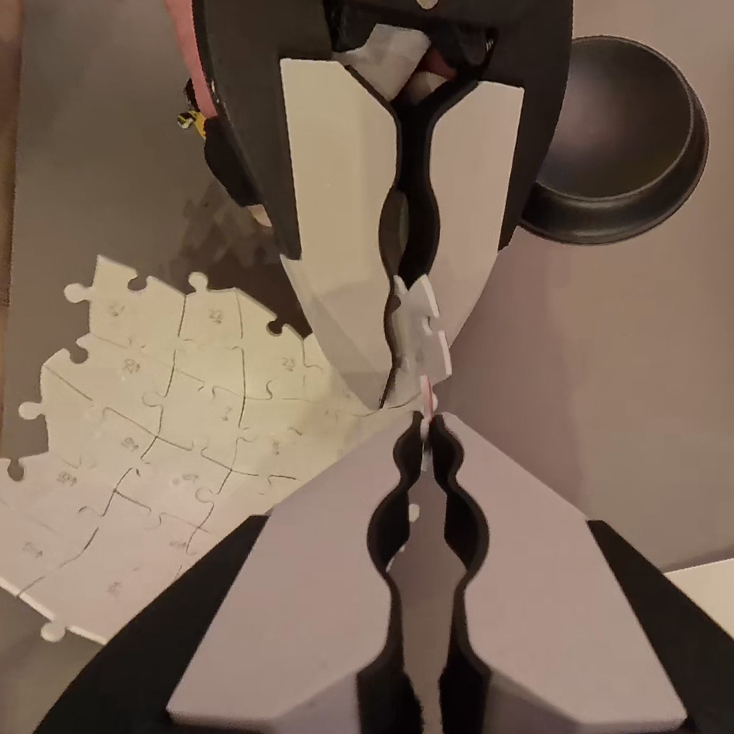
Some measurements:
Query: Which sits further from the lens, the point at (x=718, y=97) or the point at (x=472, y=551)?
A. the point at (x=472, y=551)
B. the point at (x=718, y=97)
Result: B
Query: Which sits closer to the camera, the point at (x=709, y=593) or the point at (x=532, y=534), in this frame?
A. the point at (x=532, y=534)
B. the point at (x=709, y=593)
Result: A
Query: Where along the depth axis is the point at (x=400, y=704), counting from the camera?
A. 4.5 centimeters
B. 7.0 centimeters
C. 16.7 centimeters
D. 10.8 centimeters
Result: C
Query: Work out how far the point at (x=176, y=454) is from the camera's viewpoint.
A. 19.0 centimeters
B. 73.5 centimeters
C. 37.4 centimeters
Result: A
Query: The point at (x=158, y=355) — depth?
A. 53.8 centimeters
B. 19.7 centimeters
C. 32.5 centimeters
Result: B
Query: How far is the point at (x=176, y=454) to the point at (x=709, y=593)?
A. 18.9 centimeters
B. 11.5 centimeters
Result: A
